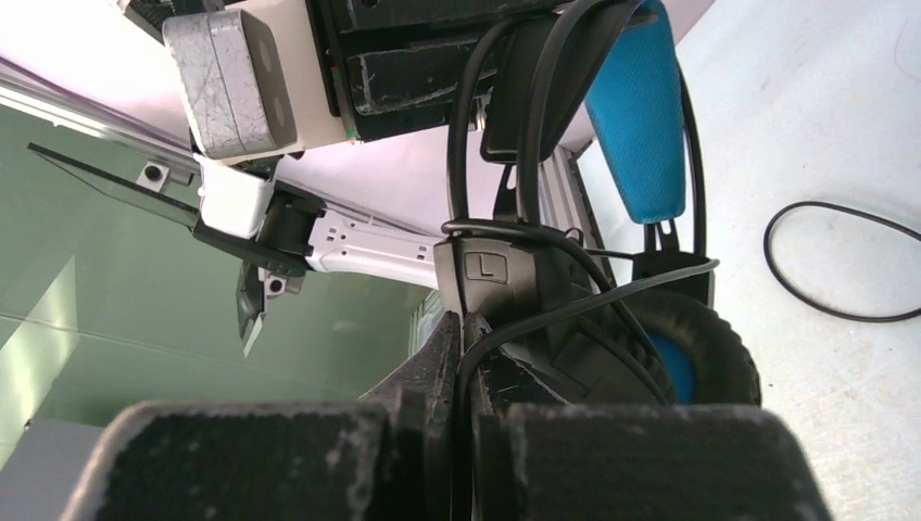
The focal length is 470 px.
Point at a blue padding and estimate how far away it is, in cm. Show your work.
Position in the image: (634, 92)
Endpoints: (591, 117), (680, 109)
Apparent size = √((680 - 591)² + (117 - 109)²) = 89 px
Physical size ≈ 4.2 cm
Distance = focal length × physical size / apparent size = 470 × 4.2 / 89 = 22.2 cm
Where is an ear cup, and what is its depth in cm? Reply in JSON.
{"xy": [676, 319], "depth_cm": 21.8}
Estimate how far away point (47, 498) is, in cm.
159.1
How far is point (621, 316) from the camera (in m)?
0.157
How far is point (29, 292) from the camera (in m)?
1.347
